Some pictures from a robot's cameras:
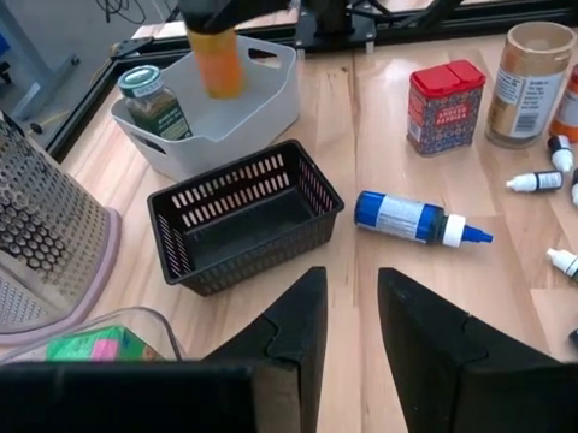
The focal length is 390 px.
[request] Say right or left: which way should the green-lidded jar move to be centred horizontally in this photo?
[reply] right
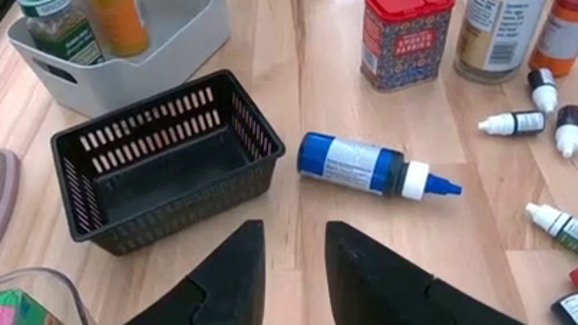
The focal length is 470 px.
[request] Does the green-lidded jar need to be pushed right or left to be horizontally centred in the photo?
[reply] right
